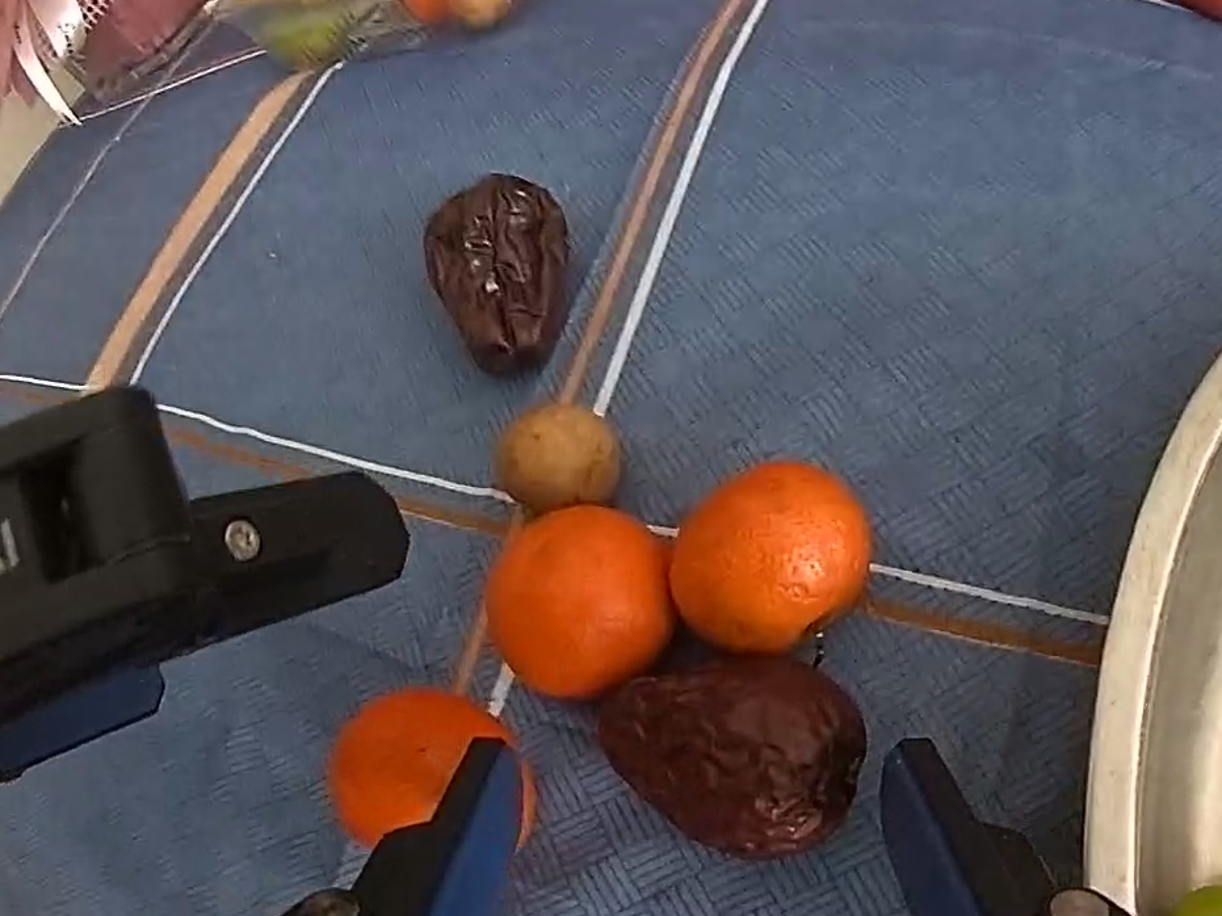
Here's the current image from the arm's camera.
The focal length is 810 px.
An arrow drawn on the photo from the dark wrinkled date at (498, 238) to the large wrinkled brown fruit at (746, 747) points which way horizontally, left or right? right
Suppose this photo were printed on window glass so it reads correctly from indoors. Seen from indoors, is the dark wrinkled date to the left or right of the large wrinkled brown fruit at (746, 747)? left
